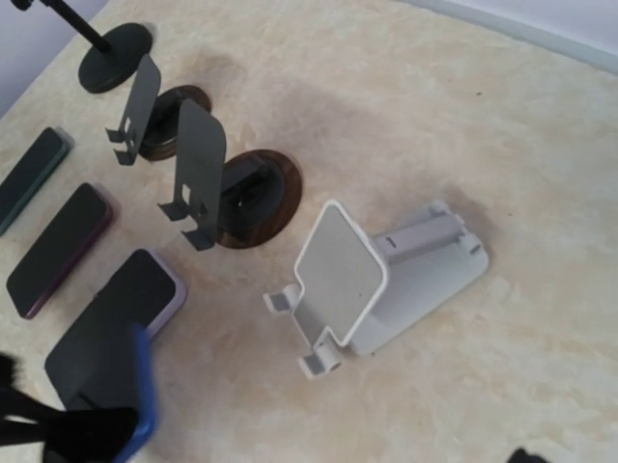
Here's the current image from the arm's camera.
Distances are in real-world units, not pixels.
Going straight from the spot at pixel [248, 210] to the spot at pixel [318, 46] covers 19.2 cm.
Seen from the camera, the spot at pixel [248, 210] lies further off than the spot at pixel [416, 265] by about 6.2 cm.
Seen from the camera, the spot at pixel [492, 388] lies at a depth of 28.5 cm.
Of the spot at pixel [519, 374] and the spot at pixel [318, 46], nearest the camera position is the spot at pixel [519, 374].
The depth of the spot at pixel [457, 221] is 31.2 cm.
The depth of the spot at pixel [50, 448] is 27.6 cm.
